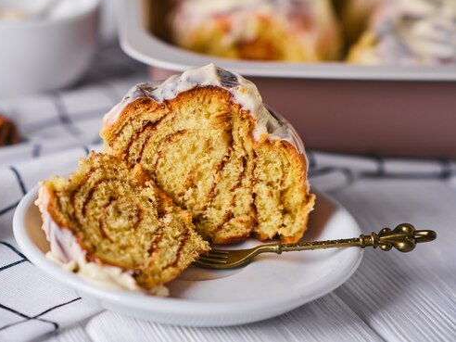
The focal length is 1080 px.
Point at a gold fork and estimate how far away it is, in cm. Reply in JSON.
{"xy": [374, 240], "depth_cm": 48.5}
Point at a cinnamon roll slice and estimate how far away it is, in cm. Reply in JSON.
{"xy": [216, 154], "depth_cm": 50.8}
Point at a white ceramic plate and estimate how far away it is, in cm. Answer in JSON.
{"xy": [210, 285], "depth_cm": 47.4}
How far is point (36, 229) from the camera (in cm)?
48.7
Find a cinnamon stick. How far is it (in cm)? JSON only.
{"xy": [1, 131], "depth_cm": 64.5}
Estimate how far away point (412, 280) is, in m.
0.523
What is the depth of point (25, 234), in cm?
47.4
